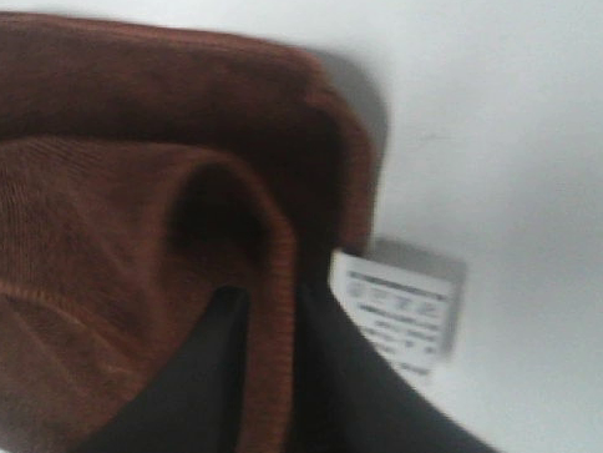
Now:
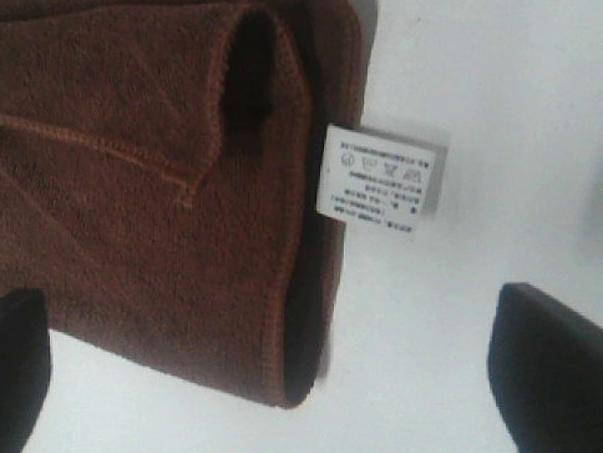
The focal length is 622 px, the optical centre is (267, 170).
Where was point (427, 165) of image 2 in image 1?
[444, 298]
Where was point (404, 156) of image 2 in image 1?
[418, 288]
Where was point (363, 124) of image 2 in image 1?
[375, 247]
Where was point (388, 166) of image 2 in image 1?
[400, 299]
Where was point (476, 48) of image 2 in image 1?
[496, 171]
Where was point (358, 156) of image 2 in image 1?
[367, 287]
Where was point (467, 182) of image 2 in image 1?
[491, 317]
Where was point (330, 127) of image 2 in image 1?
[338, 254]
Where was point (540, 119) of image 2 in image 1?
[569, 251]
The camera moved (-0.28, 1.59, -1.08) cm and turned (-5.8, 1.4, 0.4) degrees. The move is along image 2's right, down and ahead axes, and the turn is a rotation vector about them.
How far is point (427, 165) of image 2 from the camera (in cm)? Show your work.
In image 1: (444, 298)
Lens distortion: small
Corrected for the turn = (444, 298) rotated by (5.8, -1.4, -0.4) degrees = (426, 232)
Shift in y = 232 - 165 = 67 px
Pixels from centre = 232 - 170 = 62 px
Depth = (focal length * move down - pixels from centre * move ahead) / shift = (622 * 1.59 - 62 * (-1.08)) / 67 = (988.98 - (-66.96)) / 67 = 1055.94 / 67 = 15.8 cm
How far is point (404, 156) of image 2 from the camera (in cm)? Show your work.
In image 1: (418, 288)
Lens distortion: small
Corrected for the turn = (418, 288) rotated by (5.8, -1.4, -0.4) degrees = (401, 222)
Shift in y = 222 - 156 = 66 px
Pixels from centre = 222 - 170 = 52 px
Depth = (focal length * move down - pixels from centre * move ahead) / shift = (622 * 1.59 - 52 * (-1.08)) / 66 = (988.98 - (-56.16)) / 66 = 1045.14 / 66 = 15.8 cm
